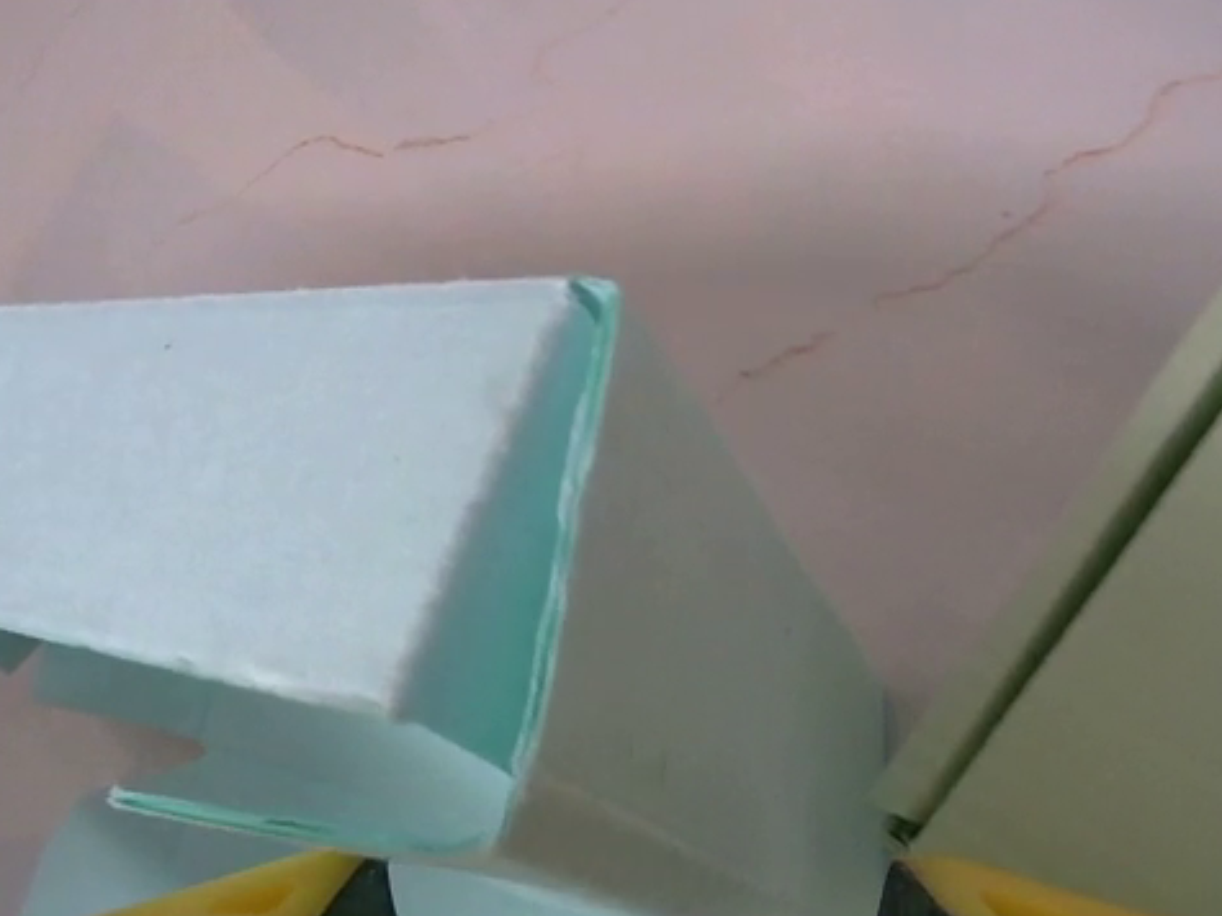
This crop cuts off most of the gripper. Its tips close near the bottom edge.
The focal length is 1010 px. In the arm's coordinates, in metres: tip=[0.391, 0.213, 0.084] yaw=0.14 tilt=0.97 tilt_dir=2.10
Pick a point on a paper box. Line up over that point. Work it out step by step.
Paper box: at (415, 549)
Where the gripper would land: (634, 899)
Offset right in the image ~ 0.004 m
Offset up in the image ~ 0.020 m
Image right, in the arm's axes = (cos(yaw), sin(yaw)) = (cos(0.14), sin(0.14)) = (0.990, 0.140)
Image up, in the arm's axes = (-sin(yaw), cos(yaw)) = (-0.140, 0.990)
Move = offset right * image right + offset up * image up = 0.004 * (0.990, 0.140) + 0.020 * (-0.140, 0.990) = (0.001, 0.020) m
Goal = tip + move = (0.391, 0.213) + (0.001, 0.020) = (0.392, 0.233) m
Distance to move = sqrt(0.001**2 + 0.020**2) = 0.02002 m
Lined up before moving (within 0.02 m)? 0.02002 >= 0.02, so no
